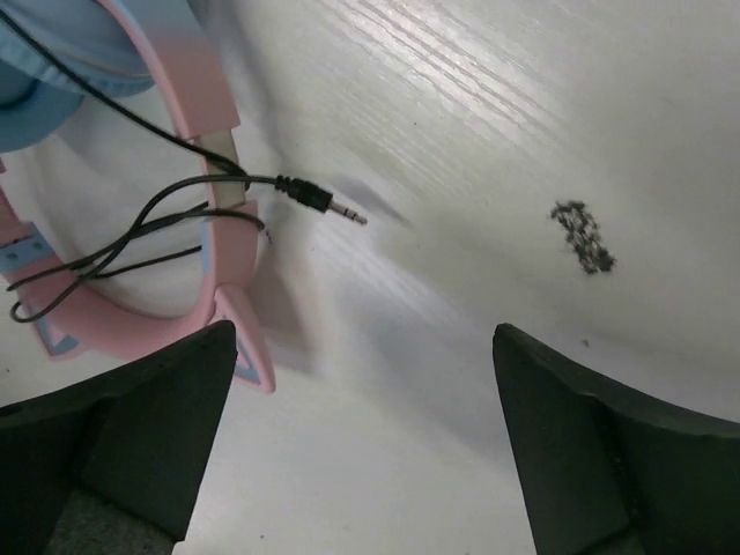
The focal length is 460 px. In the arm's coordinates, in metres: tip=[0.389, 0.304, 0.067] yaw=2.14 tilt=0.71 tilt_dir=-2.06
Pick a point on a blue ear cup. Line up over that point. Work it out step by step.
Blue ear cup: pixel (78, 29)
Going straight down, the gripper lands at: (406, 296)
Error right in the picture ≈ -0.092 m
Error up in the picture ≈ 0.095 m
Picture right, in the arm's axes = (cos(yaw), sin(yaw)) = (cos(2.14), sin(2.14)) = (-0.539, 0.842)
Picture up, in the arm's axes = (-sin(yaw), cos(yaw)) = (-0.842, -0.539)
Move = error right · picture right + error up · picture up = -0.092 · (-0.539, 0.842) + 0.095 · (-0.842, -0.539) = (-0.030, -0.129) m
New position = tip + move = (0.389, 0.304) + (-0.030, -0.129) = (0.359, 0.175) m
Distance to move = √((-0.030)² + (-0.129)²) = 0.132 m
Lined up before moving (within 0.02 m)? 0.132 ≥ 0.02, so no
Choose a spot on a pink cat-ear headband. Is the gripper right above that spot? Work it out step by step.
Pink cat-ear headband: pixel (73, 318)
Going straight down, the gripper lands at: (406, 296)
Error right in the picture ≈ -0.190 m
Error up in the picture ≈ -0.033 m
Picture right, in the arm's axes = (cos(yaw), sin(yaw)) = (cos(2.14), sin(2.14)) = (-0.539, 0.842)
Picture up, in the arm's axes = (-sin(yaw), cos(yaw)) = (-0.842, -0.539)
Move = error right · picture right + error up · picture up = -0.190 · (-0.539, 0.842) + (-0.033) · (-0.842, -0.539) = (0.130, -0.142) m
New position = tip + move = (0.389, 0.304) + (0.130, -0.142) = (0.519, 0.162) m
Distance to move = √(0.130² + (-0.142)²) = 0.193 m
Lined up (within 0.02 m)? 0.193 ≥ 0.02, so no
